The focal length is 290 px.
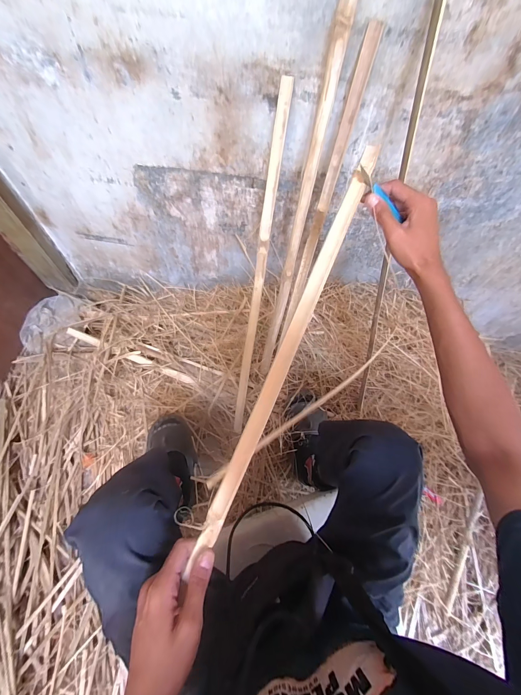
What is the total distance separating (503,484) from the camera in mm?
326

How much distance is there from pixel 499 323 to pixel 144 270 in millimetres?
1313

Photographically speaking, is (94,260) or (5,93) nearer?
(5,93)

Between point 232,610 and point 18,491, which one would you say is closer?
point 232,610

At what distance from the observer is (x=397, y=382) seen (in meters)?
0.89

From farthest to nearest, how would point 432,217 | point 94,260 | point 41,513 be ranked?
point 94,260 > point 41,513 > point 432,217

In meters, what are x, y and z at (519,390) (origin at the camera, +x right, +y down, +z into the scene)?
(0.939, 0.156, 1.043)

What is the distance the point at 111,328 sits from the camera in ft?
3.33

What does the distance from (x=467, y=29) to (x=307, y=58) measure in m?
0.25

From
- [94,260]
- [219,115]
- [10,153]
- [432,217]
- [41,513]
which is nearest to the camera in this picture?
[432,217]

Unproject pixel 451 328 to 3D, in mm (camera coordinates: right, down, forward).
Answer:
(258, -25, 388)

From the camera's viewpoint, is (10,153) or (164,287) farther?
(164,287)

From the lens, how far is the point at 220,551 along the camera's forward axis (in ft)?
1.68

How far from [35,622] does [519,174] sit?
4.941 feet

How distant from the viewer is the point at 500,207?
69.2 centimetres

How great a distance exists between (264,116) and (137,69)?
256mm

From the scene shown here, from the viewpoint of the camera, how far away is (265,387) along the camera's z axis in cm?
37.6

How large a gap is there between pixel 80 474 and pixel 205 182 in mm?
915

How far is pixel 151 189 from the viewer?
777 mm

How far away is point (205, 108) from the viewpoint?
23.66 inches

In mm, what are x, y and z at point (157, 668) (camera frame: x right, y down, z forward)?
(-98, 307, 275)

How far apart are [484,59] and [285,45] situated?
1.098ft

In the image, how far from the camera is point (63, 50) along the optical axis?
54.7 centimetres
